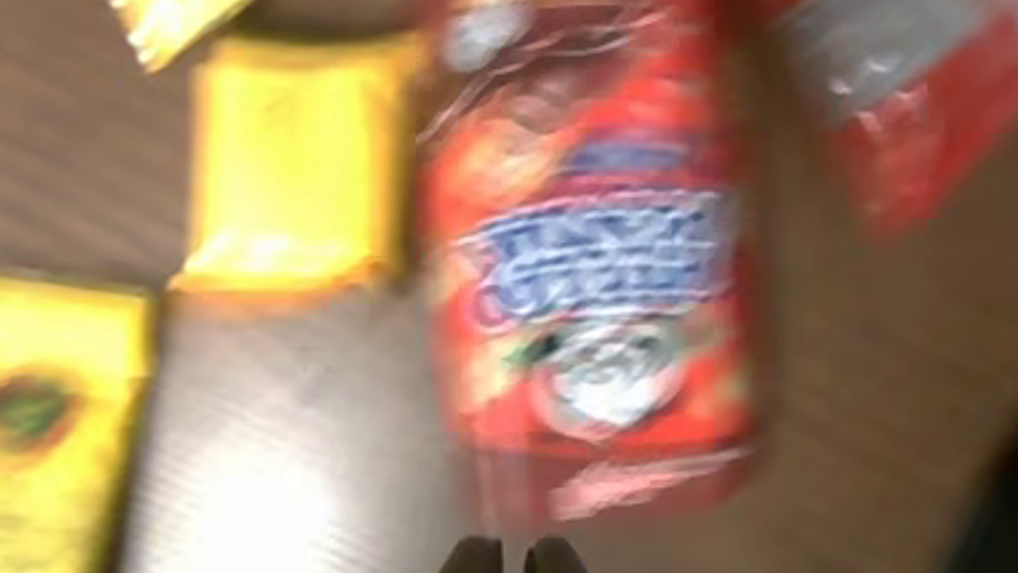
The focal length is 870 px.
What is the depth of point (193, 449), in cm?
26.2
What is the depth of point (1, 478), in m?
0.240
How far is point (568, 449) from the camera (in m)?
0.212
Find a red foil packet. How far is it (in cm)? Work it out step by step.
Pixel: (587, 262)
Endpoints: (425, 244), (738, 210)
Size in pixels = √((738 - 425)² + (244 - 210)²) = 315 px
Physical size ≈ 7.8 cm
Depth = focal length × physical size / size in pixels = 870 × 7.8 / 315 = 21.5 cm
